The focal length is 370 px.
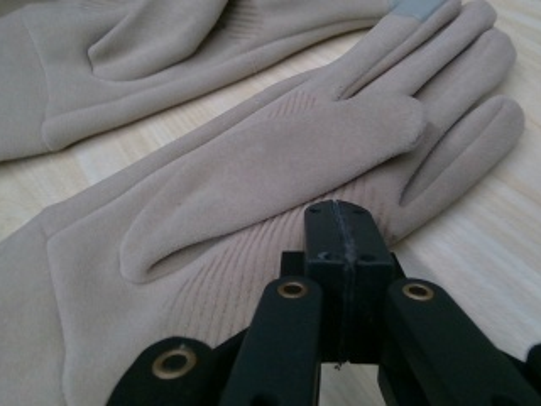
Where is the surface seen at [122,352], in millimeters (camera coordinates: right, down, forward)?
(-41, 41, 104)

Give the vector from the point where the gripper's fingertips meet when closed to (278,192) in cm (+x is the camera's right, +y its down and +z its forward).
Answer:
(-1.4, -1.0, 0.4)

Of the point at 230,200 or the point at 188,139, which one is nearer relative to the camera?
the point at 230,200

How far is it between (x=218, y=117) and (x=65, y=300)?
8.9cm

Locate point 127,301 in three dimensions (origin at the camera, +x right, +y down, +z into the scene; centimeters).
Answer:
(-4.3, 3.0, 11.5)

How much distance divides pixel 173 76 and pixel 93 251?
0.09 m

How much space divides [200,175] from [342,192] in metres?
0.05

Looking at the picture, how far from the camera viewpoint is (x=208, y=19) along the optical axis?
0.19 metres

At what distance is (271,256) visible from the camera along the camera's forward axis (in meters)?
0.11

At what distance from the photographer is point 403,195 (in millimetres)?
113

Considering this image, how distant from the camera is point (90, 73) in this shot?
194 mm

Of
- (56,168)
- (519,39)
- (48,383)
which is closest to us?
(48,383)

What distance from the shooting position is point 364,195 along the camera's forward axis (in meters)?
0.11

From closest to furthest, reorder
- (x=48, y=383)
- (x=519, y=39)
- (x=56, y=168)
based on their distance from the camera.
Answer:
(x=48, y=383) → (x=519, y=39) → (x=56, y=168)

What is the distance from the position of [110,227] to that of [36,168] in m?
0.07

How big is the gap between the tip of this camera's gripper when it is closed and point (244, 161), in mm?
36

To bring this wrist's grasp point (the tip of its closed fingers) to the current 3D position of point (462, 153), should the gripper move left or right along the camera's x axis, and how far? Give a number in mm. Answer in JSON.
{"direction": "right", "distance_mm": 46}

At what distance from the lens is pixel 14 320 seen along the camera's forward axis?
12.2cm

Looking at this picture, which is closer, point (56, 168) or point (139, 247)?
point (139, 247)

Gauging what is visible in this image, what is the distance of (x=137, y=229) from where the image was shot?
126 millimetres

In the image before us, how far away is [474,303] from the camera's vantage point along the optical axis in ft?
0.34

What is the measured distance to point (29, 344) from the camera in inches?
4.56

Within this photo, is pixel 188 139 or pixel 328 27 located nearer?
pixel 188 139

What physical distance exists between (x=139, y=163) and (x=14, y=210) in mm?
61

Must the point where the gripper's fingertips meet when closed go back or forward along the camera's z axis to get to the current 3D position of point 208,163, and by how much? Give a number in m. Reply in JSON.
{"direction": "forward", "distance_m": 0.020}

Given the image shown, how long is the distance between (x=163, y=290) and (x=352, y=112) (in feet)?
0.27

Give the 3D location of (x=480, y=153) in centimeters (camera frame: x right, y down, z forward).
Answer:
(6.7, -1.6, 11.2)
